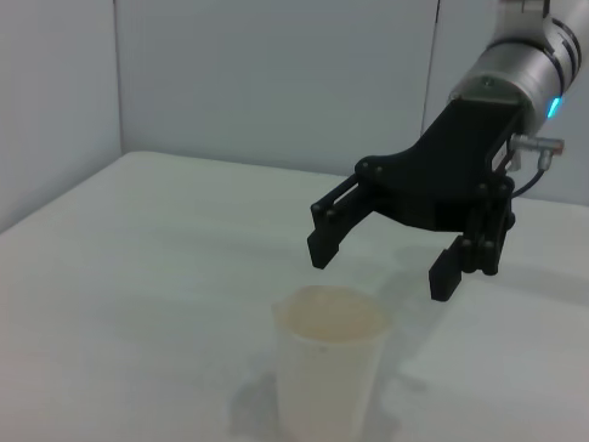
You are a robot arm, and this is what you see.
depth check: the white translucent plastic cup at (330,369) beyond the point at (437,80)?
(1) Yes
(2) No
(2) No
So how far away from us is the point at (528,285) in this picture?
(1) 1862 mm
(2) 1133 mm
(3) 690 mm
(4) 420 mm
(3) 690 mm
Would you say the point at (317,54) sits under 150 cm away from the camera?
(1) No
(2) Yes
(2) Yes
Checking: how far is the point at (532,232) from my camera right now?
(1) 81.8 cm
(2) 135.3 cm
(1) 81.8 cm
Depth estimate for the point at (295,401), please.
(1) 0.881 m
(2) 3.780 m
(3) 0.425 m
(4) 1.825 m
(3) 0.425 m
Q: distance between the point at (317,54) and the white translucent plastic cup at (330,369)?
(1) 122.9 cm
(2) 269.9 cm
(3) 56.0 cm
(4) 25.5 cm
(3) 56.0 cm
